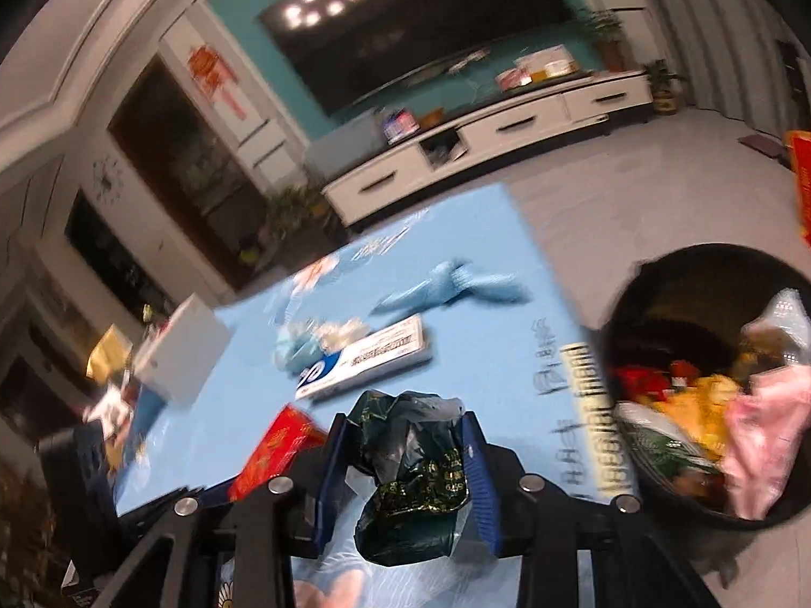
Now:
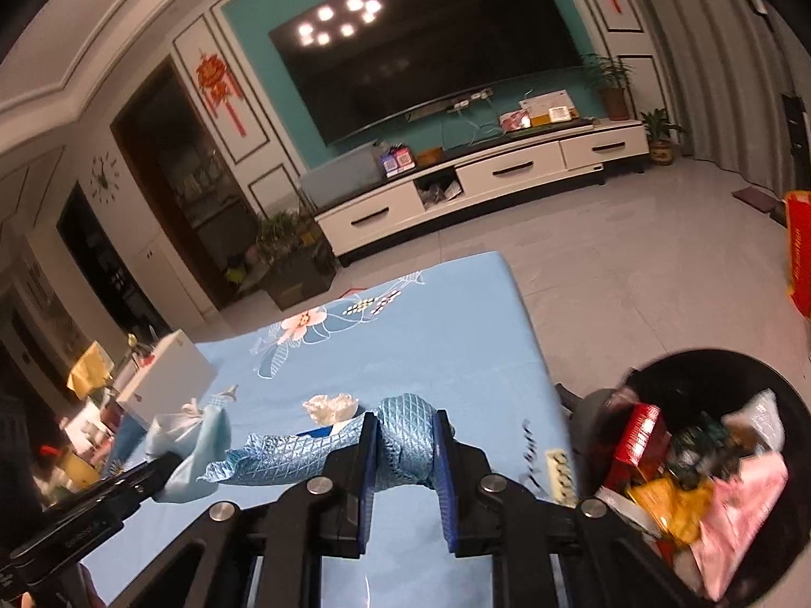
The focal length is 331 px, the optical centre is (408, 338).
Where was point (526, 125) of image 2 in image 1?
[524, 81]
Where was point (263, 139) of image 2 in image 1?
[263, 120]
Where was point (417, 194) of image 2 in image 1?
[423, 155]
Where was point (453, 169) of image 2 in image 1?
[457, 128]
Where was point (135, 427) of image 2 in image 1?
[155, 400]
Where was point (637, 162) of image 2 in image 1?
[640, 112]
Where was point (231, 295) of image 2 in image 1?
[247, 276]
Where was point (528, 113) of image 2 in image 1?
[527, 69]
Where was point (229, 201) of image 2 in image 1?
[235, 186]
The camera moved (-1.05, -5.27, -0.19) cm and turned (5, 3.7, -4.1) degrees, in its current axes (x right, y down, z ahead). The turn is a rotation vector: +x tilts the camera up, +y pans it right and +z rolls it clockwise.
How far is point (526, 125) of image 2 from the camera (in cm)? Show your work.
In image 1: (524, 81)
Lens distortion: too large to triangulate
Depth by eye: about 156.2 cm
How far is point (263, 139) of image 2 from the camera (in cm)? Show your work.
In image 1: (263, 120)
Lens distortion: too large to triangulate
Depth by eye: about 171.5 cm
